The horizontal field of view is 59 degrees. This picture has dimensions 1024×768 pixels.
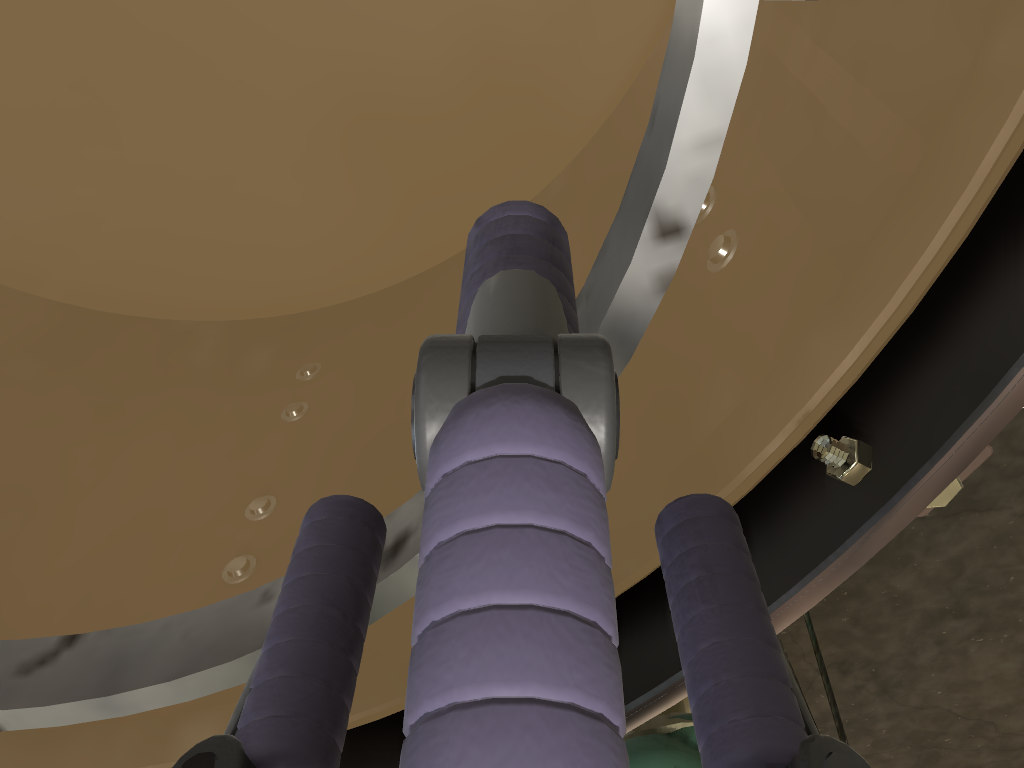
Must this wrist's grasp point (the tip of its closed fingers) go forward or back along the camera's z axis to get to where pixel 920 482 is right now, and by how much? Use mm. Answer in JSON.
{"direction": "forward", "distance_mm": 22}

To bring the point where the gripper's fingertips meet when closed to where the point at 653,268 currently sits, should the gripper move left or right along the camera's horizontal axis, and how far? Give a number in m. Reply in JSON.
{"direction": "right", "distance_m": 0.020}

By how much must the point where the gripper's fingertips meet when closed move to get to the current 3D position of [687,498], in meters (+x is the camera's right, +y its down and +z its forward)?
(0.027, 0.003, 0.013)

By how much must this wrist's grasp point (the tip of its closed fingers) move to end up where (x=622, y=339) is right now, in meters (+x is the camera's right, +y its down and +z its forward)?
(0.016, -0.022, 0.011)

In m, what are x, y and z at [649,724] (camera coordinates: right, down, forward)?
(0.088, 0.219, 0.580)

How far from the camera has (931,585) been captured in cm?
169.9

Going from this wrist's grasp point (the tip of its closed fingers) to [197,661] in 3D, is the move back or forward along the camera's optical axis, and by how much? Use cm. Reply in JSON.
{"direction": "forward", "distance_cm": 5.9}

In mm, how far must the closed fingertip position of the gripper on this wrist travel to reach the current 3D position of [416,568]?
48

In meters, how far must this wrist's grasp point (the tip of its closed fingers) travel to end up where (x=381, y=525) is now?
0.03

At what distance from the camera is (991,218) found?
0.16 metres

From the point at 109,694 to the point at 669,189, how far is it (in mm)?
158

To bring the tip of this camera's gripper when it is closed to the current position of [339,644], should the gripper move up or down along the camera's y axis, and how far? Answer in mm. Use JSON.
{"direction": "down", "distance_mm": 21}

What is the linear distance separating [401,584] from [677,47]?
0.11 meters

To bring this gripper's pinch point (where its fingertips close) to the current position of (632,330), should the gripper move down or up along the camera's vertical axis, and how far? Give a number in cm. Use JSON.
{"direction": "up", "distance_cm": 2.3}

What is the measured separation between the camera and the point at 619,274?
0.457ft

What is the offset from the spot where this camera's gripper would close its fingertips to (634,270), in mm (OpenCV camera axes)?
(17, -32, 4)

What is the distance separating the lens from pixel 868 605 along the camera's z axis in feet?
5.68

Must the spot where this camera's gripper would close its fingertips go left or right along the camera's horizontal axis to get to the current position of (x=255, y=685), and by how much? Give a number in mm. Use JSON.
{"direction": "left", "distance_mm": 35}

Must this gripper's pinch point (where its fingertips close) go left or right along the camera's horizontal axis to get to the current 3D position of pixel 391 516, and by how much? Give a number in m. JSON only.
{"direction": "left", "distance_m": 0.026}
